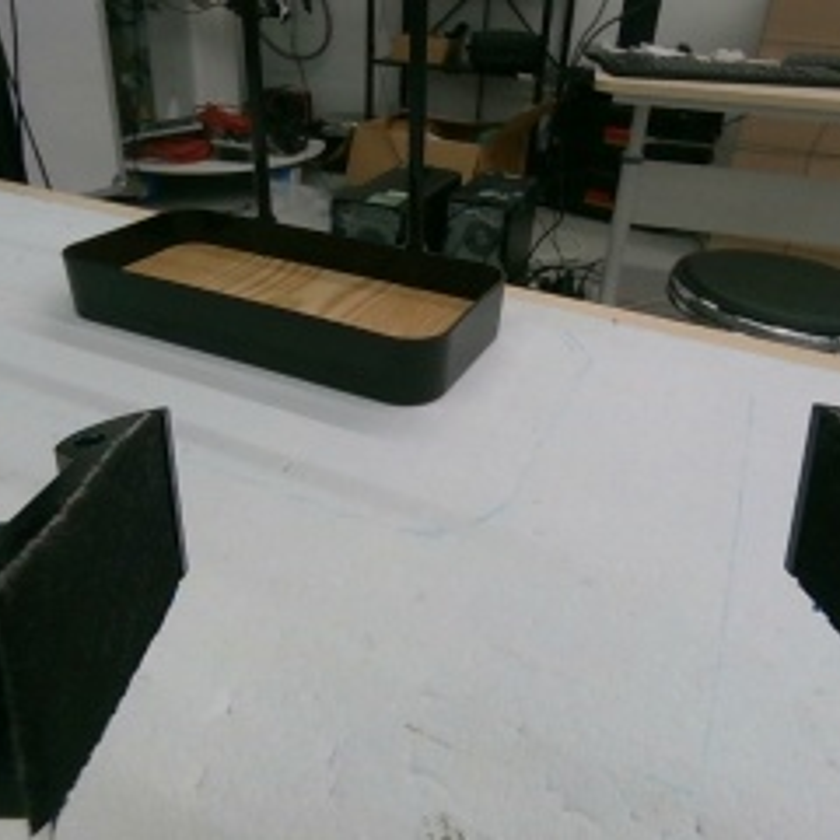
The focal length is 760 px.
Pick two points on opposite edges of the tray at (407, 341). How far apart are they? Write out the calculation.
Real size ~ 19.8 cm
Edges: (63, 258), (488, 343)
Apparent size = sqrt((488 - 63)**2 + (343 - 258)**2) = 433 px
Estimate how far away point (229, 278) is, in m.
0.389
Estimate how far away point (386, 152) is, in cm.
253.9
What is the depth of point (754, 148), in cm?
218.1
